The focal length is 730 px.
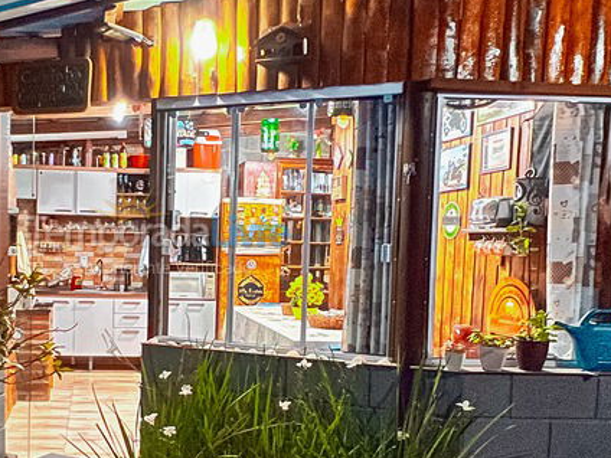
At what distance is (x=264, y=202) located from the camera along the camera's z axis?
6384 millimetres

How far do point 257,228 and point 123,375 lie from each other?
3523mm

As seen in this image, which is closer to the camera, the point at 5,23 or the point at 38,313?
the point at 5,23

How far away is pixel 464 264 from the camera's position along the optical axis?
642 centimetres

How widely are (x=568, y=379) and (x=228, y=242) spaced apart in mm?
2167

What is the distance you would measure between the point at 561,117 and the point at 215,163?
361cm

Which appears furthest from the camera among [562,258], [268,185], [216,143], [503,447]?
[216,143]

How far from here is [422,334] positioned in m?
4.30

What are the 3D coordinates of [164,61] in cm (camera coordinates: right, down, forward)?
(-98, -111, 496)

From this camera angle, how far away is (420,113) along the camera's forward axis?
14.3ft

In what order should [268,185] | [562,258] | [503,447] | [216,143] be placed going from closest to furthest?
[503,447]
[562,258]
[268,185]
[216,143]

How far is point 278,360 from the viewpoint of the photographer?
172 inches

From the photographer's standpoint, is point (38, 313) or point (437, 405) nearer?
point (437, 405)

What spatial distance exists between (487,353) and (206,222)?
412 cm

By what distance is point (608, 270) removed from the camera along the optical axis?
185 inches

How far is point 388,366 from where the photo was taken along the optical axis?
4.25m

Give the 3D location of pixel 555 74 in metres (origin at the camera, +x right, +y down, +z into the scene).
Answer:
(1.34, -0.84, 4.60)

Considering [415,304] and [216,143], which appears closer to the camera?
[415,304]

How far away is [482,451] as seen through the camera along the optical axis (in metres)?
4.12

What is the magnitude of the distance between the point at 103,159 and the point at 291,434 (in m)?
6.34

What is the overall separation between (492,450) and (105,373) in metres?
5.66

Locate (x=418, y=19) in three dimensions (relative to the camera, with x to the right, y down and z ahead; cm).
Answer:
(58, -116, 450)

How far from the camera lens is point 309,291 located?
16.8 feet
